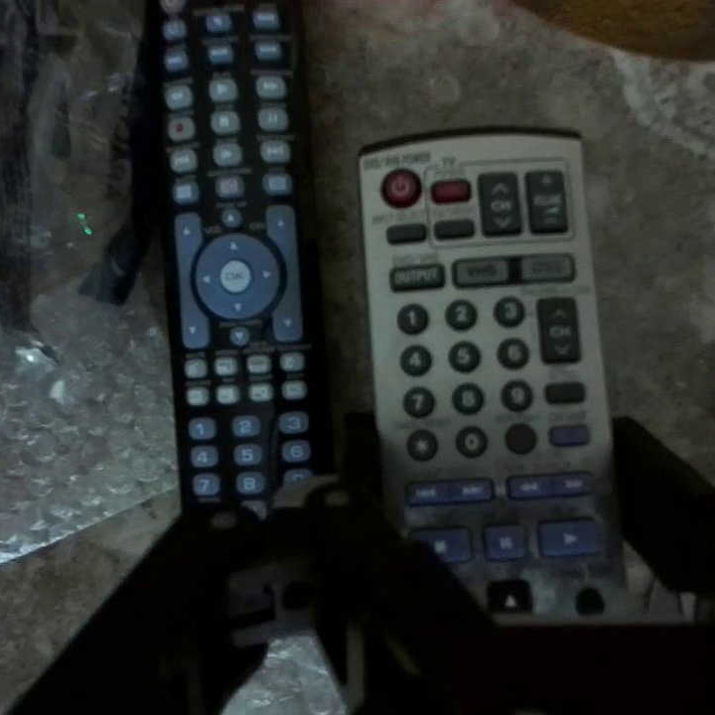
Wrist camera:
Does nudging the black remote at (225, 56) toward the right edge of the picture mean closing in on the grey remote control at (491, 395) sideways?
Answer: yes
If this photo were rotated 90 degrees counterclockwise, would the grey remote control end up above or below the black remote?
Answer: above
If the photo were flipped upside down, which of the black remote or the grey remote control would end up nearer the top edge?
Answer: the grey remote control
